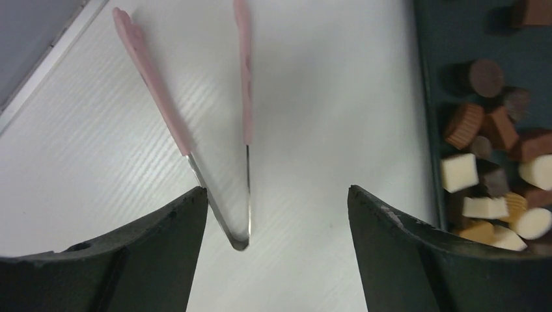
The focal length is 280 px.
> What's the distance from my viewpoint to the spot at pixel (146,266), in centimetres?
8.1
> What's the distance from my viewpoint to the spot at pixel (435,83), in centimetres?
22.7
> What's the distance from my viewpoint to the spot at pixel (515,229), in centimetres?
24.7
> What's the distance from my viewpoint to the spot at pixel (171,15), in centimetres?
19.1
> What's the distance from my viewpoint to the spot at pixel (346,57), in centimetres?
21.4
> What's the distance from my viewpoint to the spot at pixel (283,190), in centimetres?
22.7
